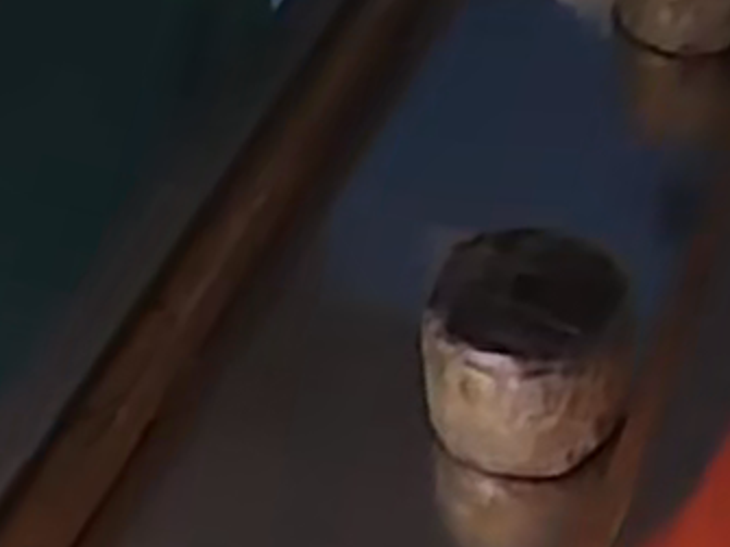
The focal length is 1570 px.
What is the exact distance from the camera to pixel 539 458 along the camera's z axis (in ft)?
2.26

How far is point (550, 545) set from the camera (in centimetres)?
73.1

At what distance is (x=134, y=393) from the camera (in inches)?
27.83

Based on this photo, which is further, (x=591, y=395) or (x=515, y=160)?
(x=515, y=160)

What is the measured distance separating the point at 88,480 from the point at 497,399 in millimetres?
184

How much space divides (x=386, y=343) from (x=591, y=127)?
30.8cm

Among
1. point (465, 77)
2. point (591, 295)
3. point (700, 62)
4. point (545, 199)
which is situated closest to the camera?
point (591, 295)

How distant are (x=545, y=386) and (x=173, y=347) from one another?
0.19 metres

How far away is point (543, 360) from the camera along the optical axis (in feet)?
2.12

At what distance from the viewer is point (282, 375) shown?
1527 mm

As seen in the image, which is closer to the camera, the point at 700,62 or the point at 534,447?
the point at 534,447

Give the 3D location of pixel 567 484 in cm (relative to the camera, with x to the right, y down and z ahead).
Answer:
(9.2, 9.6, 70.5)

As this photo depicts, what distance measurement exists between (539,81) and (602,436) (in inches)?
24.71

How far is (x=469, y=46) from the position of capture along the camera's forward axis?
123.6 cm

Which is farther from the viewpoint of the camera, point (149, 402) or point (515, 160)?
point (515, 160)

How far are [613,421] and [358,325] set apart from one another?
79.0 cm

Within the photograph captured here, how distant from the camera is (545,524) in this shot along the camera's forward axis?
72.0 cm

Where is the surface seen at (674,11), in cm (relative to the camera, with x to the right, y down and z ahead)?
(17.3, -14.6, 88.6)

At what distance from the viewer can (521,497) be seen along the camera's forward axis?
708 millimetres

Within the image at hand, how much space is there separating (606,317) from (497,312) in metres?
0.05

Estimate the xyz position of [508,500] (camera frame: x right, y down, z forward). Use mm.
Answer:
(66, 103, 711)

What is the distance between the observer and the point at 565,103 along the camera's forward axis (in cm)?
130.9

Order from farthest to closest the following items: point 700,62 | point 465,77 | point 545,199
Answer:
point 545,199 → point 465,77 → point 700,62
